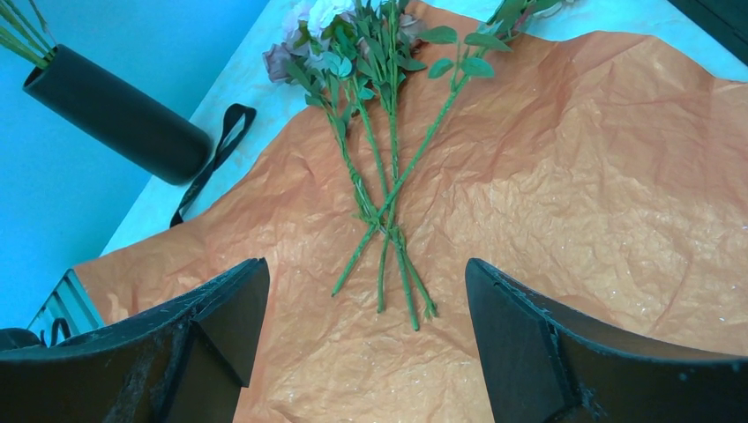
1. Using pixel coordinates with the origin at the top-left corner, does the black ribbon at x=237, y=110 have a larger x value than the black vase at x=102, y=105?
yes
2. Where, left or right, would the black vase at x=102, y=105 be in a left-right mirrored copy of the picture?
right
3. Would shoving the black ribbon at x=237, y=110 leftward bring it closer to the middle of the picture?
no
